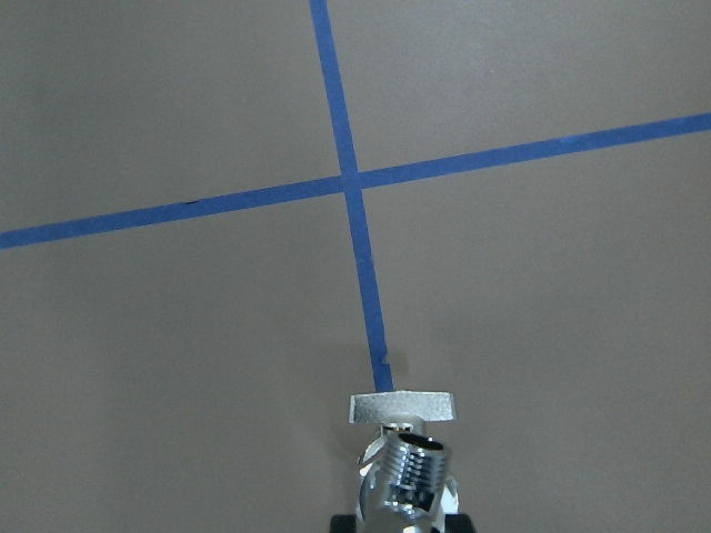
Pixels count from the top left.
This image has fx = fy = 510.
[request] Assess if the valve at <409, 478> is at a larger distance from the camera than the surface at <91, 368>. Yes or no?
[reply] no
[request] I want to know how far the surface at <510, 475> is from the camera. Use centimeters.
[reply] 27.6 cm
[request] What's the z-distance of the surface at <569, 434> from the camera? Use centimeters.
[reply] 27.7 cm
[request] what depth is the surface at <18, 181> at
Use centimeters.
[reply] 30.3 cm
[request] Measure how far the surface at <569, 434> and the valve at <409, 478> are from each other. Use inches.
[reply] 5.9 in
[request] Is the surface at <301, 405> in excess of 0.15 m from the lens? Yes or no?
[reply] yes
